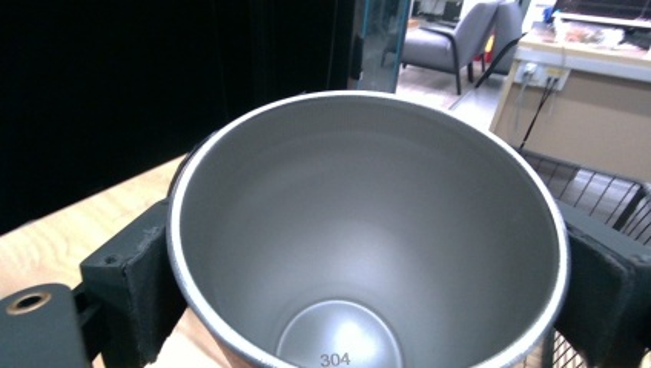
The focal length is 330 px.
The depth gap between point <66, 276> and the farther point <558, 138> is 1.0 m.
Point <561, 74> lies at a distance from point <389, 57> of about 0.9 m.
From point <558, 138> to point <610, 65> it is 0.3 m.
